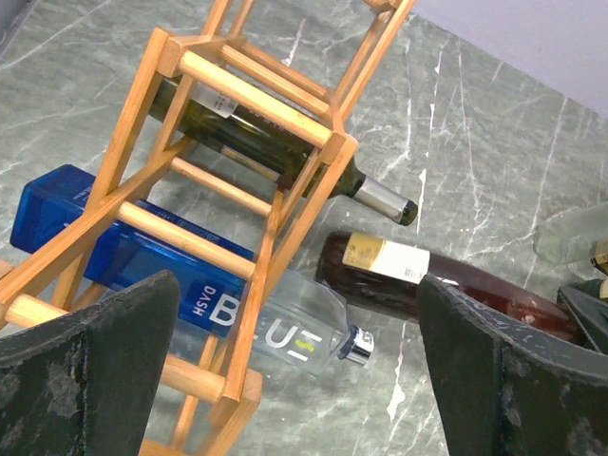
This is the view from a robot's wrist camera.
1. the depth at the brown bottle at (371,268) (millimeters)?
The distance between the lens and the brown bottle at (371,268) is 378 millimeters.
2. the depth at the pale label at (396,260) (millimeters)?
The distance between the lens and the pale label at (396,260) is 378 millimeters.
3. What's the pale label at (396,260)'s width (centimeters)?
Side to side, the width of the pale label at (396,260) is about 3.3 centimeters.
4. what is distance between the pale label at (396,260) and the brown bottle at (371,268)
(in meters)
The distance from the pale label at (396,260) to the brown bottle at (371,268) is 0.024 meters.
